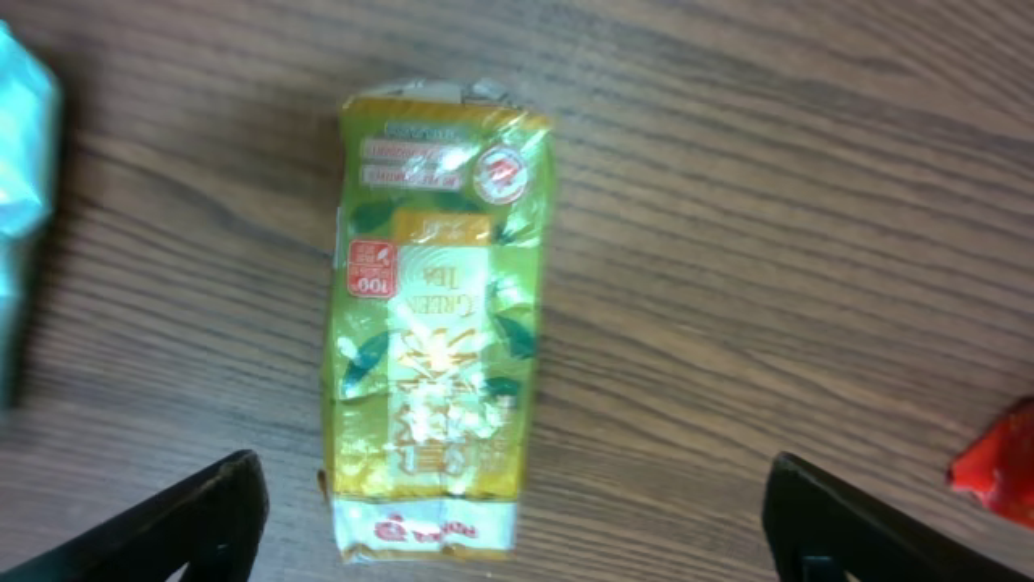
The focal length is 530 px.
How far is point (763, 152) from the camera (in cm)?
19.0
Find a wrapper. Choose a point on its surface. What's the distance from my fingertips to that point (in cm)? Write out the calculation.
Where the fingertips would meet: at (511, 481), depth ~ 9.5 cm
Wrapper: at (446, 204), depth ~ 12.6 cm
Forward = object depth - fingertip depth = 12.6 - 9.5 = 3.1 cm
Right of the fingertips ~ -1.6 cm
Down from the fingertips ~ -5.5 cm
Straight-line distance = sqrt(forward**2 + right**2 + down**2) = sqrt(3.1**2 + (-1.6)**2 + (-5.5)**2) = 6.5 cm
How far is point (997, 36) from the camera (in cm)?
20.0
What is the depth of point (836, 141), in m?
0.195
